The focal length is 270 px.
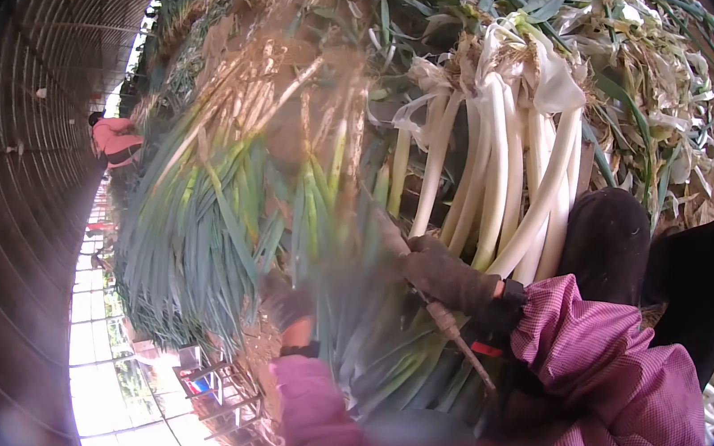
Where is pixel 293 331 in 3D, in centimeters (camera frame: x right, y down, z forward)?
(-10.9, 18.6, 43.5)

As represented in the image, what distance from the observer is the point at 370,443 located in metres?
0.302

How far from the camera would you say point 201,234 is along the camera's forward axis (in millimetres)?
677

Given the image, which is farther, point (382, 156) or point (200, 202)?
point (200, 202)

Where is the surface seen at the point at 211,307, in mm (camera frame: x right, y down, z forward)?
(-441, 255, 720)

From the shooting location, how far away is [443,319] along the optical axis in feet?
0.910

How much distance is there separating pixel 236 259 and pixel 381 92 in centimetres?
56.7

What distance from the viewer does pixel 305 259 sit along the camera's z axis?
1.840 ft

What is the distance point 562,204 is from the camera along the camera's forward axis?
0.273 m

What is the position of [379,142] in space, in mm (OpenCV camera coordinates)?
(43, -157, 514)

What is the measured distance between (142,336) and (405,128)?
2769 mm

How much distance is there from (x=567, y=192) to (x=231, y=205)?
0.722 meters

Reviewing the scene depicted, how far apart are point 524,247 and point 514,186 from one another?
0.076 metres

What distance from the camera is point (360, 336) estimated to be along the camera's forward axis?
0.472 metres

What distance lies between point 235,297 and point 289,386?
433 millimetres

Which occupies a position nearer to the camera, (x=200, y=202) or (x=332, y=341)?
(x=332, y=341)

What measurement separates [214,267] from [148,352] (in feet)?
7.643

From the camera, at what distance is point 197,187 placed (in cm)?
64.1

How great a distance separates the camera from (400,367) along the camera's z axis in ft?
1.174

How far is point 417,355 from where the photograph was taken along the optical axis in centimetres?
34.5
